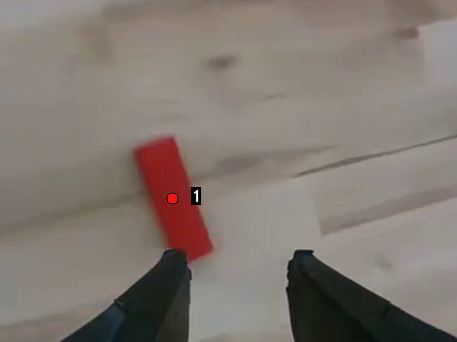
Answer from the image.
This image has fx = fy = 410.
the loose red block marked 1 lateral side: Left.
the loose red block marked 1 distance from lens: 24.4 centimeters.
